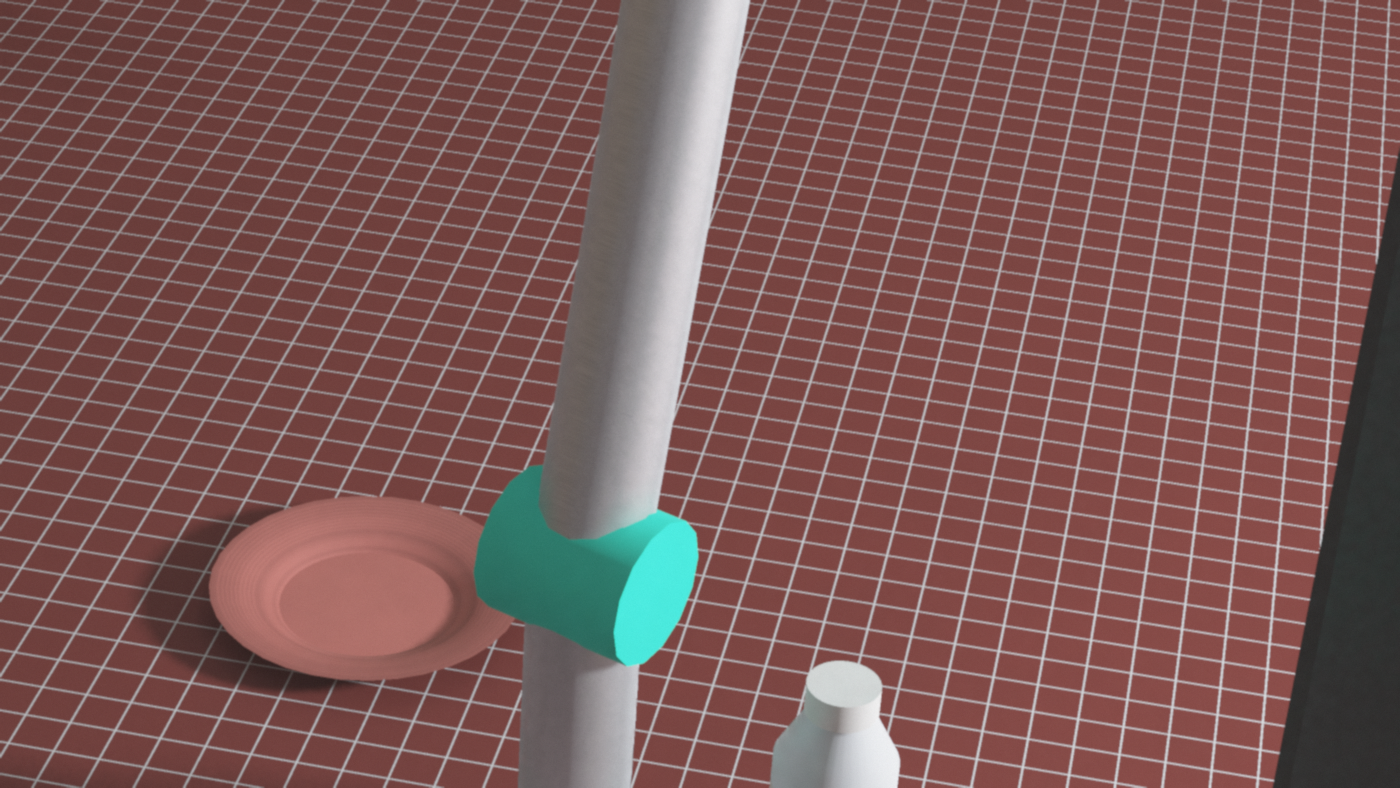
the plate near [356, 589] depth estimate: 1.55 m
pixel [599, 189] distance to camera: 1.21 m
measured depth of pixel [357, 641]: 1.51 m
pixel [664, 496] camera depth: 1.64 m
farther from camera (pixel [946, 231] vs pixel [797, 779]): Pixel [946, 231]
